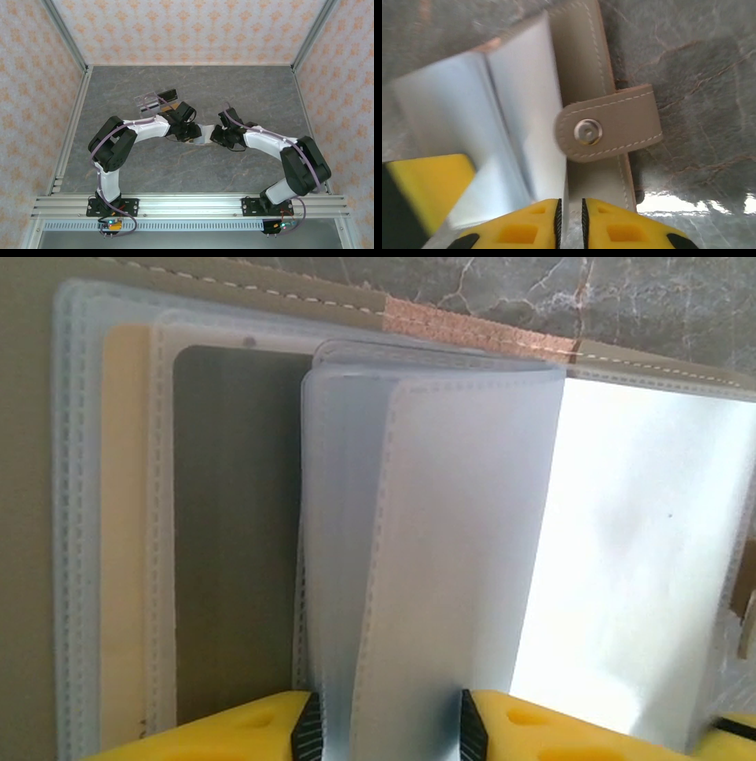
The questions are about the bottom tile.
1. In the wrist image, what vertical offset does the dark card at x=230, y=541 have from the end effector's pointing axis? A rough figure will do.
That's 0.03 metres up, gripper frame.
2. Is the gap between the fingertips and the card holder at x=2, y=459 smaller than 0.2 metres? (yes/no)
yes
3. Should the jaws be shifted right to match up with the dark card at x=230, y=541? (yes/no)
no
